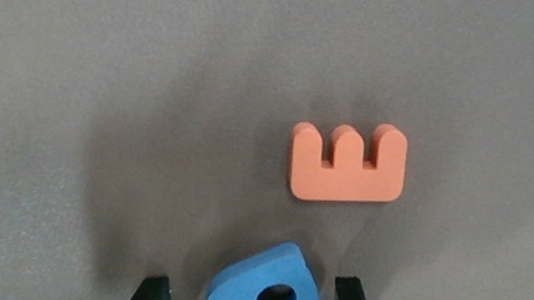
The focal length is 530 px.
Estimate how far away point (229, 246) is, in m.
0.155
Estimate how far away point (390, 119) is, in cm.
15.2
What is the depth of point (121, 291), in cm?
15.5
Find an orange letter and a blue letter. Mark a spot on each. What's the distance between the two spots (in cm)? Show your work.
Orange letter: at (348, 161), depth ≈ 14.5 cm
Blue letter: at (263, 297), depth ≈ 15.8 cm
Gap across the image ≈ 4.8 cm
Depth gap = 15.8 - 14.5 = 1.3 cm
Total distance = √(gap across the image² + depth gap²) = √(4.8² + 1.3²) = 5.0 cm
